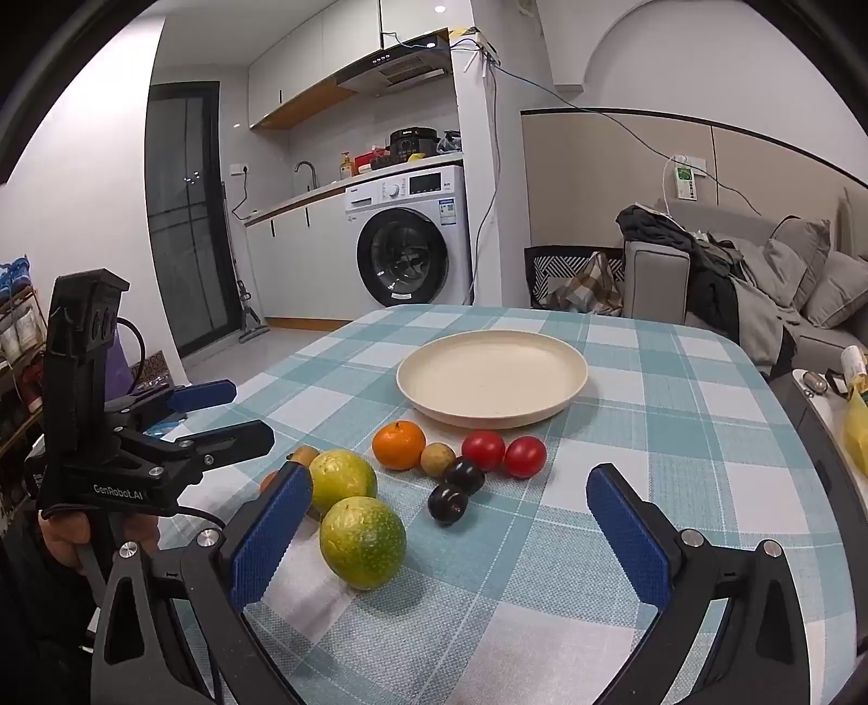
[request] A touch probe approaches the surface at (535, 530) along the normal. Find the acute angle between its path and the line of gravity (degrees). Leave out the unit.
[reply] 0
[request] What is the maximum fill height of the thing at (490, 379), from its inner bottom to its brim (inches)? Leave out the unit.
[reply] 0.9
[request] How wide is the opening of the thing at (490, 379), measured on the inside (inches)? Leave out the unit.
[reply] 7.4
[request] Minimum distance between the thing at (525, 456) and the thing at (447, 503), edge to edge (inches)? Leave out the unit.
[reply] 1.5
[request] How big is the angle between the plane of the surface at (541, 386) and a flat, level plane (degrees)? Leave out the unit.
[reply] 1
